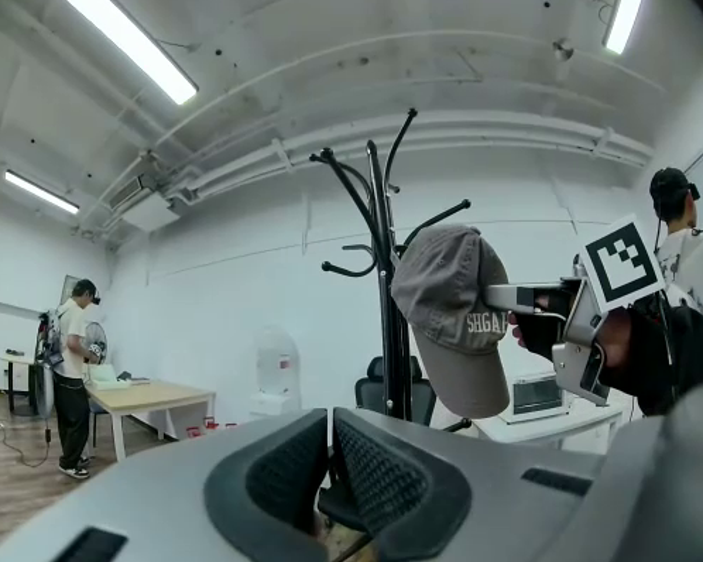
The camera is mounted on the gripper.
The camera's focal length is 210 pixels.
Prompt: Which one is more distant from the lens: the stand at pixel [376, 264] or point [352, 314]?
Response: My answer is point [352, 314].

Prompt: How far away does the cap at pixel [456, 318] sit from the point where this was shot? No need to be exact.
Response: About 0.2 meters.

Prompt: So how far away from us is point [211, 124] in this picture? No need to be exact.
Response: Roughly 2.2 meters from the viewpoint.

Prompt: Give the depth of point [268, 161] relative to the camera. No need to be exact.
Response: Approximately 2.0 meters.

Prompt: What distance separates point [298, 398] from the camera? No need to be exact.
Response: Point [298, 398] sits about 1.6 meters away.

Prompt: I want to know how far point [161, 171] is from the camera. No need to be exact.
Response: The camera is 2.2 meters from point [161, 171].

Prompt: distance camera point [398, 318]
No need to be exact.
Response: 0.4 meters from the camera.

